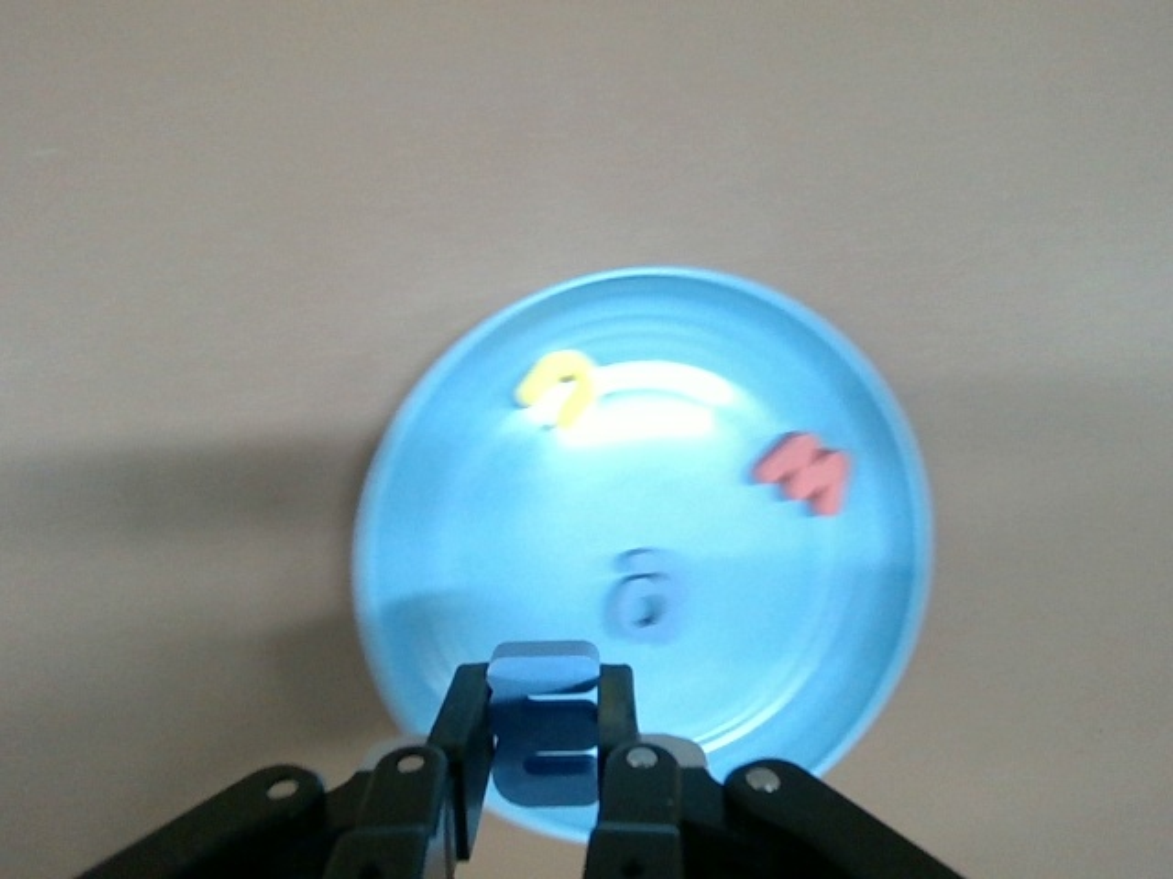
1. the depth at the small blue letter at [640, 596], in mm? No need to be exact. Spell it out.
Two hundred fifty-nine millimetres
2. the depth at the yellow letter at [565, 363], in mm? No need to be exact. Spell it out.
Two hundred forty-four millimetres
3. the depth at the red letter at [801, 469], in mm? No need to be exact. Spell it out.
Two hundred sixty-three millimetres
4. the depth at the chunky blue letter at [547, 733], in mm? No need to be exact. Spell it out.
One hundred thirty-eight millimetres
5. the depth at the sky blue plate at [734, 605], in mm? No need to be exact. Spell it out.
Two hundred sixty-six millimetres
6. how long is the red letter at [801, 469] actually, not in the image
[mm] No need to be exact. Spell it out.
Thirty-three millimetres
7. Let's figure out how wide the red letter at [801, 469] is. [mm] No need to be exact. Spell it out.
Twenty-three millimetres
